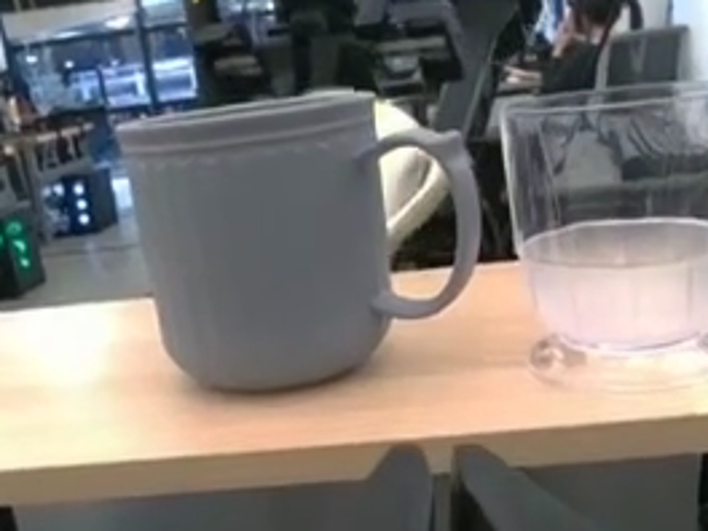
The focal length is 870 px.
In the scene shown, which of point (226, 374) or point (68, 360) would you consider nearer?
point (226, 374)

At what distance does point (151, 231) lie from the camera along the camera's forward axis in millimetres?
287

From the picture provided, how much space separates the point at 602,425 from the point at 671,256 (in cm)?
5.2

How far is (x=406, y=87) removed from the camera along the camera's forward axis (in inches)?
22.89

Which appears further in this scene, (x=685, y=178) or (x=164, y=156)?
(x=164, y=156)

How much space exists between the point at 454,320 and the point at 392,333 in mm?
25

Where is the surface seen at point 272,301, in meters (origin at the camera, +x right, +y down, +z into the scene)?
(-0.026, 0.012, 0.275)

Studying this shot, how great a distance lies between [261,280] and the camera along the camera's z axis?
274mm

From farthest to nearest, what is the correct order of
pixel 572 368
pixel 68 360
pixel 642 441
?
1. pixel 68 360
2. pixel 572 368
3. pixel 642 441

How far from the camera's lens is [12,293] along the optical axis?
4.862 meters

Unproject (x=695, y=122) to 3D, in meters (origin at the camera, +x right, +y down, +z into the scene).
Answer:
(0.093, -0.039, 0.240)

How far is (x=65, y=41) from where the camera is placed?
190.15 inches

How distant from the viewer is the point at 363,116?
276 millimetres

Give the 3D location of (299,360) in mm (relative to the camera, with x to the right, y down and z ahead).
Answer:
(-18, 31, 282)

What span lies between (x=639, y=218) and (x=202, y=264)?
5.22 inches

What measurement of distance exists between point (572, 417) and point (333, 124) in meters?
0.113

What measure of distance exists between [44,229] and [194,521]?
527.1 centimetres

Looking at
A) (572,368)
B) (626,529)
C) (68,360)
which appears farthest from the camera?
(626,529)

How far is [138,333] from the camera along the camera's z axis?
0.375 meters

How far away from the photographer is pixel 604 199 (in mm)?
248

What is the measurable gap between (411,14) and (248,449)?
376 mm

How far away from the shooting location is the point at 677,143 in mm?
240

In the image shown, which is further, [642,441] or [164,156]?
[164,156]
